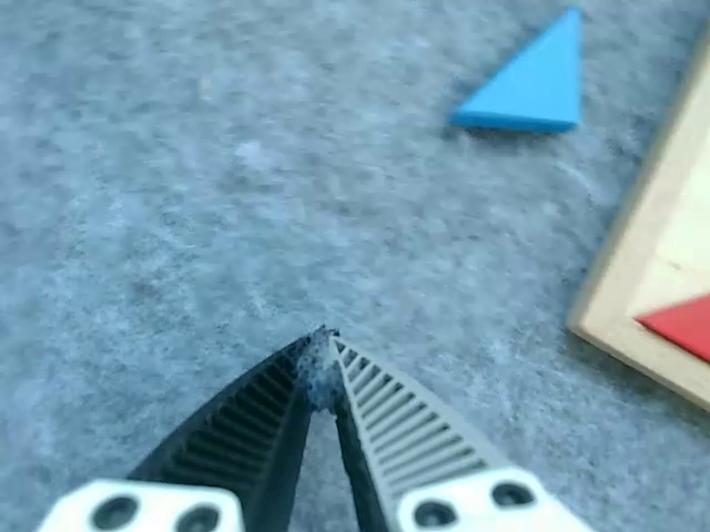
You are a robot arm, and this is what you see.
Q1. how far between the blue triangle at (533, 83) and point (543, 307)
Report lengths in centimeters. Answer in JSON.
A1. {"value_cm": 5.9}

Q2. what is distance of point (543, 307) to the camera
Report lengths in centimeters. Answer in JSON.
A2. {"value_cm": 13.5}

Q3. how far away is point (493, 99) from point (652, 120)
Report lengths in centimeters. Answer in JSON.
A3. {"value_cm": 4.9}

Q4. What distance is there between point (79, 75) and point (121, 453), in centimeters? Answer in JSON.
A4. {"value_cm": 9.7}

